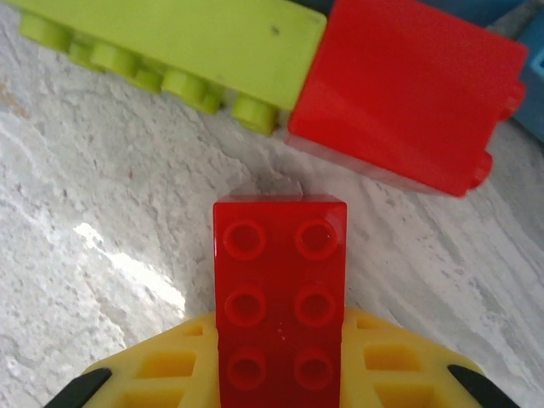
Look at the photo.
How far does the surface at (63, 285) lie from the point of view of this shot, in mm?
About 101 millimetres
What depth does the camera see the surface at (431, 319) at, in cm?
About 10.1 centimetres
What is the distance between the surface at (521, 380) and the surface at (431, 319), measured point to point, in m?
About 0.035 metres
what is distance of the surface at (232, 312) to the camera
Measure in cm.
About 7.5 centimetres
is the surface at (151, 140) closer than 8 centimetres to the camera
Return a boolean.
False
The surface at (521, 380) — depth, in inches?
About 4.1 inches
